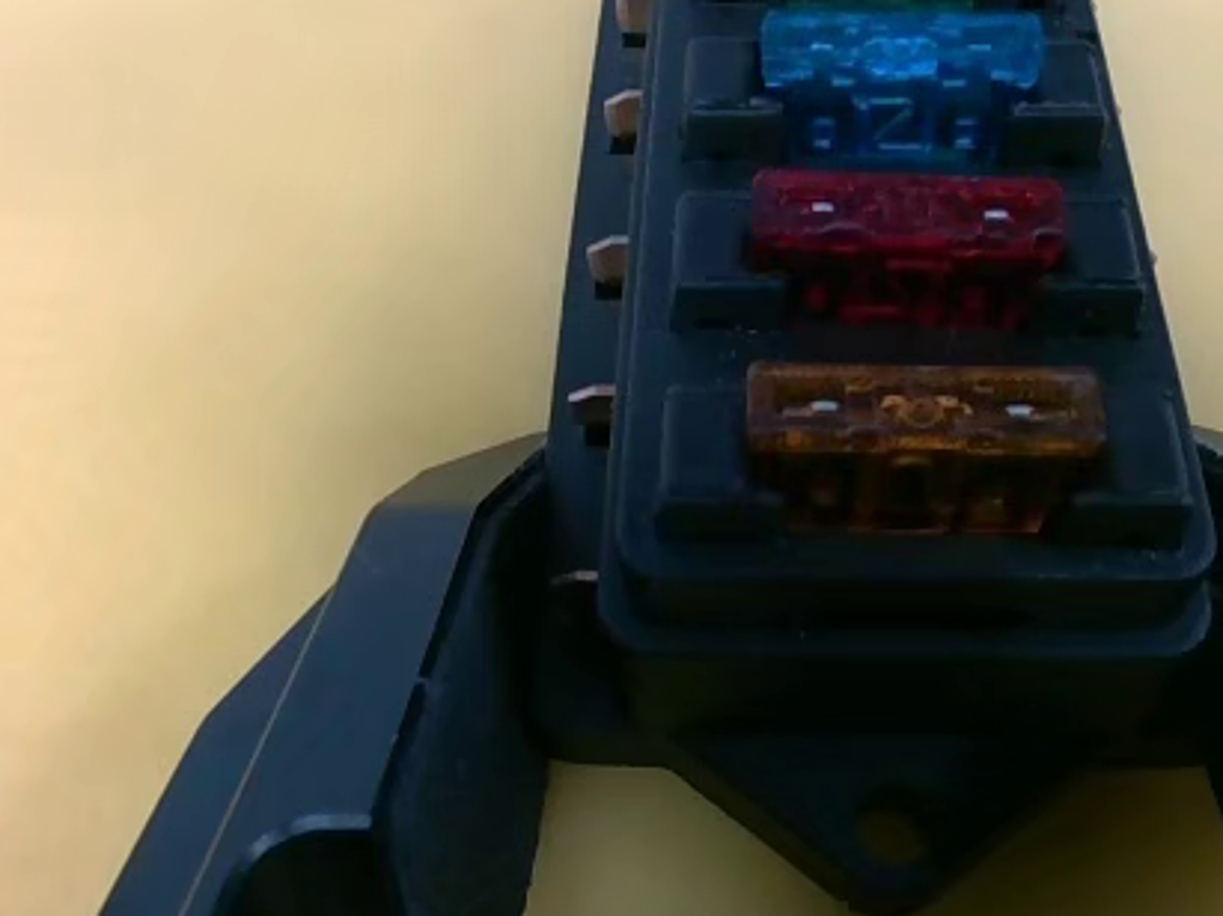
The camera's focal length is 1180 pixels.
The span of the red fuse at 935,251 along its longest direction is 20 millimeters.
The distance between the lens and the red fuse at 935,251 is 75 millimeters.
